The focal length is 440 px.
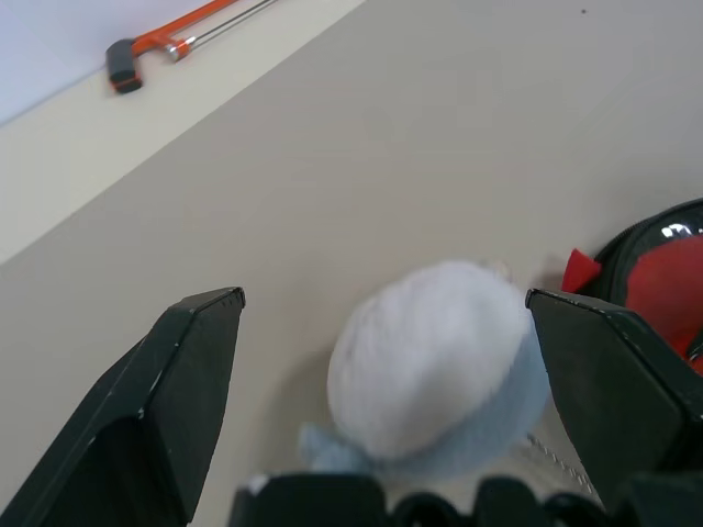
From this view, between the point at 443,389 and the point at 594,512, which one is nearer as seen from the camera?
the point at 594,512

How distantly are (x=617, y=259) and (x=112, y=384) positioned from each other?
19.6 cm

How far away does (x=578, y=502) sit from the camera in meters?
0.057

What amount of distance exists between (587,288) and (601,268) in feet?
0.039

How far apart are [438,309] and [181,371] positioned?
0.084 metres

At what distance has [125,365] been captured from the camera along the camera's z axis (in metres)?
0.065

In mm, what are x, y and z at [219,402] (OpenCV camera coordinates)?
(-26, 26, 83)

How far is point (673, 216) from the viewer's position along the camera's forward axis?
0.641 ft

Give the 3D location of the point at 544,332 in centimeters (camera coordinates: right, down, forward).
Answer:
(4.3, 1.5, 9.7)

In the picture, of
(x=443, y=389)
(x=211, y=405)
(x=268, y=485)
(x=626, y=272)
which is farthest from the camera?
(x=626, y=272)

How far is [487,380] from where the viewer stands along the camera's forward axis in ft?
0.407

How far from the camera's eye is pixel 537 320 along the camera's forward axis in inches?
3.93

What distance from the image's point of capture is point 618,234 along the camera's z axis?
0.662ft

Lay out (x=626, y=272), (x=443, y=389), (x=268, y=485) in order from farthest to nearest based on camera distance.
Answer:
1. (x=626, y=272)
2. (x=443, y=389)
3. (x=268, y=485)

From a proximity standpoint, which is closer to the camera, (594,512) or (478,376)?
(594,512)

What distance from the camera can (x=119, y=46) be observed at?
444 millimetres

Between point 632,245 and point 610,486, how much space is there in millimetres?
151

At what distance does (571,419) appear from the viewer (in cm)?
8.2

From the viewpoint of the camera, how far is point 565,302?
0.088 metres

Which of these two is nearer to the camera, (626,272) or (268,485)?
(268,485)

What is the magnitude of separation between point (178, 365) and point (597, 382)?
2.75 inches

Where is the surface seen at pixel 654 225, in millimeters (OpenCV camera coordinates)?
(136, -18, 194)

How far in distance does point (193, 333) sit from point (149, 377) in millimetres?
11
